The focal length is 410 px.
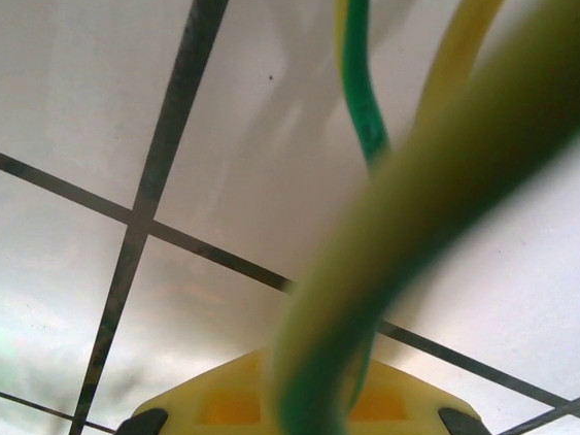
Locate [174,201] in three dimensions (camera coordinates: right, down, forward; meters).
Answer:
(-0.019, -0.003, 0.067)

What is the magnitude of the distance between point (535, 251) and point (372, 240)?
2.6 cm

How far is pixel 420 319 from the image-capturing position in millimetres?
77

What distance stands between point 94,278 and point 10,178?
0.082ft

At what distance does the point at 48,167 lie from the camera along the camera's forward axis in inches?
2.58

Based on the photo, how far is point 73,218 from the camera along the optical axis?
2.84 inches

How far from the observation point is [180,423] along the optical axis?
2.38 inches

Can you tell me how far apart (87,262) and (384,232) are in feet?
0.190

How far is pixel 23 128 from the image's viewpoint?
0.061 m

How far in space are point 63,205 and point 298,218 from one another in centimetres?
4.1

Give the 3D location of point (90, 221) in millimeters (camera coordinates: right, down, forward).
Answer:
(-36, 1, 72)

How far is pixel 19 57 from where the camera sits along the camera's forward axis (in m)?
0.054

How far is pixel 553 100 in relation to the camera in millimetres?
46

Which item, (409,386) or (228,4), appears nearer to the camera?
(228,4)

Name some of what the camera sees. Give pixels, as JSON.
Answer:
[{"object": "yellow cable", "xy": [414, 230]}, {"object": "green cable", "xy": [360, 96]}]

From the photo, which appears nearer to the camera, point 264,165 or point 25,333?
point 264,165

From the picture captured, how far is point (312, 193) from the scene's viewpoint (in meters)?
0.062

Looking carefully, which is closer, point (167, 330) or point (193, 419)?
point (193, 419)
